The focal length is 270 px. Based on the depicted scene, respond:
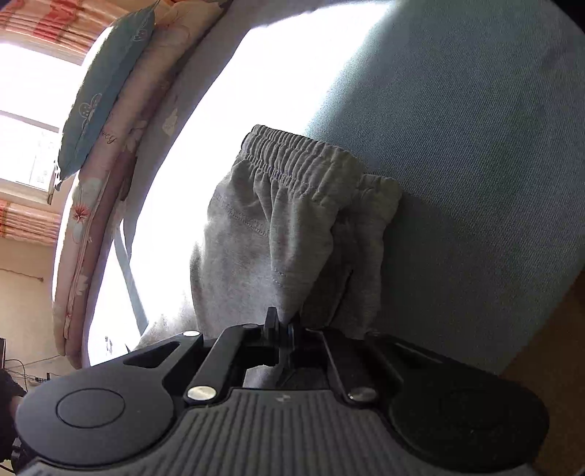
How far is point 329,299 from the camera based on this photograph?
13.2 centimetres

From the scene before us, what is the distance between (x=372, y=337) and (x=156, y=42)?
0.99m

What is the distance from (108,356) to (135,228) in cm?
39.6

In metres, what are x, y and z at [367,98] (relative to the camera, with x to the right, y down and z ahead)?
(0.067, -0.121, 0.186)

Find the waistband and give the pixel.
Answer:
(296, 153)

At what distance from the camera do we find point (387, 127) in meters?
0.17

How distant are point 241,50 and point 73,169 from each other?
0.76 metres

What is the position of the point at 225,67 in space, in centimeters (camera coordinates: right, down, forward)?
(-10.7, -33.9, 41.6)

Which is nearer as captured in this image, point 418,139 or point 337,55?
point 418,139

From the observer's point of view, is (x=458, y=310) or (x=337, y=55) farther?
(x=337, y=55)

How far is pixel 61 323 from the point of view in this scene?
3.479 feet

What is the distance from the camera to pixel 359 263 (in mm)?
131

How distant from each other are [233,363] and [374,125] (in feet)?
0.60

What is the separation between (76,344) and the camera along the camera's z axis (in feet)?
3.68

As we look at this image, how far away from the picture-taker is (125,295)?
550mm

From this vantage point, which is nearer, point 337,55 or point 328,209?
point 328,209

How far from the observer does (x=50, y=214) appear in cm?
191.6

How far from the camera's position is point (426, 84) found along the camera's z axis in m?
0.15
